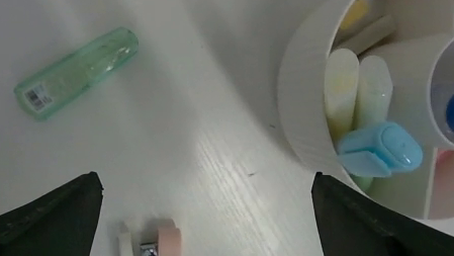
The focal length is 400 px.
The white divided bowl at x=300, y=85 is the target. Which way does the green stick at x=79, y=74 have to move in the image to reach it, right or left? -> right
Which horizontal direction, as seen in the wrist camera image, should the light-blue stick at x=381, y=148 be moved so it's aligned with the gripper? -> left
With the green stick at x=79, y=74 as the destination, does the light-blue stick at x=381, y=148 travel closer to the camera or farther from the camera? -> farther
